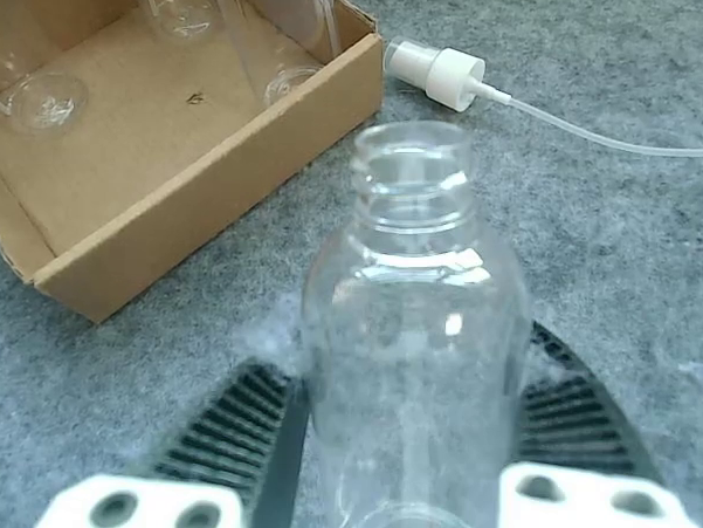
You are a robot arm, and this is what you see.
Depth of pixel x=425, y=22 from the viewer? Roughly is fine. Don't use digits.

Ten inches.

Can you tell how far pixel x=80, y=355 is from the camera? Roughly is fine. Don't use digits.

Eight inches.

please estimate depth for pixel x=507, y=231
Roughly is fine. Don't use digits.

Eight inches.

I'd like the distance from the camera to pixel x=6, y=514. Roughly is fine. Don't use digits.

Seven inches.

Need depth of pixel x=579, y=500 from the camera. Roughly is fine. Don't use digits.

Three inches.

Checking: how far is pixel x=232, y=420 from my camera right now? Roughly is fine. Don't use digits.

Four inches.

Depth of pixel x=137, y=103 from the viewer? Roughly is fine. Don't use digits.

Ten inches.

